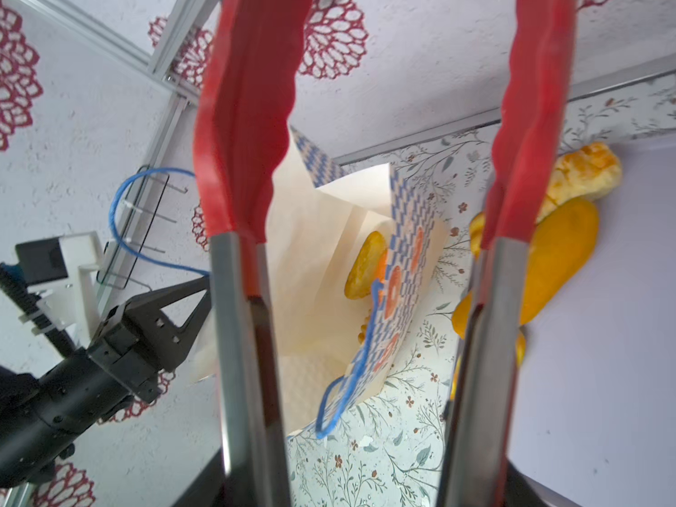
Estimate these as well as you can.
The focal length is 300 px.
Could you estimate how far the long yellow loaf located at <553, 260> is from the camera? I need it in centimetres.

approx. 31.3 centimetres

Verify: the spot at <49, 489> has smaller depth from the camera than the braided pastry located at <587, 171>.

no

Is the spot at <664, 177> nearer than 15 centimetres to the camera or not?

no

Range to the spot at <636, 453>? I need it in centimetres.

approx. 26.5 centimetres

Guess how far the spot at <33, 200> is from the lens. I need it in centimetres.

approx. 60.4 centimetres

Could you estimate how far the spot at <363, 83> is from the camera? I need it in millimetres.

approx. 568 millimetres

